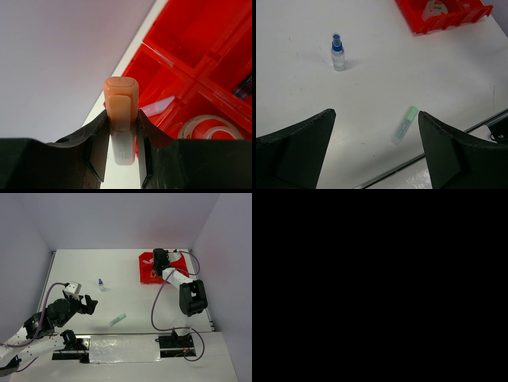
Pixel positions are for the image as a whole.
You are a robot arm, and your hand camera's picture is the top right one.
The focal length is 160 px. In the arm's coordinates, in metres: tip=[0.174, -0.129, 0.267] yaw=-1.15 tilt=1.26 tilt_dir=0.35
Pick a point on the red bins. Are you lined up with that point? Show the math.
Red bins: pixel (421, 24)
Where the gripper would land if it went straight down: (356, 139)
Gap right in the image ≈ 0.175 m
Gap up in the image ≈ 0.355 m
Image right, in the arm's axes = (cos(yaw), sin(yaw)) = (cos(-1.15), sin(-1.15)) = (0.408, -0.913)
Image up, in the arm's axes = (-sin(yaw), cos(yaw)) = (0.913, 0.408)
Move = gap right × image right + gap up × image up = 0.175 × (0.408, -0.913) + 0.355 × (0.913, 0.408) = (0.396, -0.015) m
New position = tip + move = (0.174, -0.129) + (0.396, -0.015) = (0.570, -0.144) m
Length of the move = √(0.396² + (-0.015)²) = 0.396 m
Lined up (within 0.02 m)? 0.396 ≥ 0.02, so no
